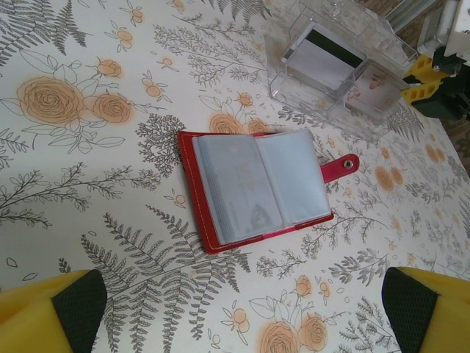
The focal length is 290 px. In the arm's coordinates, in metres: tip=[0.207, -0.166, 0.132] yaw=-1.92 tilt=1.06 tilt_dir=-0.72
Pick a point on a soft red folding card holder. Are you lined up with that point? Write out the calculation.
Soft red folding card holder: at (341, 167)
Going straight down, the gripper lands at: (141, 307)
Offset right in the image ≈ 0.192 m
Offset up in the image ≈ 0.147 m
Image right, in the arm's axes = (cos(yaw), sin(yaw)) = (cos(-1.92), sin(-1.92)) = (-0.342, -0.940)
Image up, in the arm's axes = (-sin(yaw), cos(yaw)) = (0.940, -0.342)
Move = offset right × image right + offset up × image up = 0.192 × (-0.342, -0.940) + 0.147 × (0.940, -0.342) = (0.073, -0.231) m
New position = tip + move = (0.207, -0.166) + (0.073, -0.231) = (0.280, -0.397) m
Length of the move = √(0.073² + (-0.231)²) = 0.242 m
Lined up (within 0.02 m)? 0.242 ≥ 0.02, so no
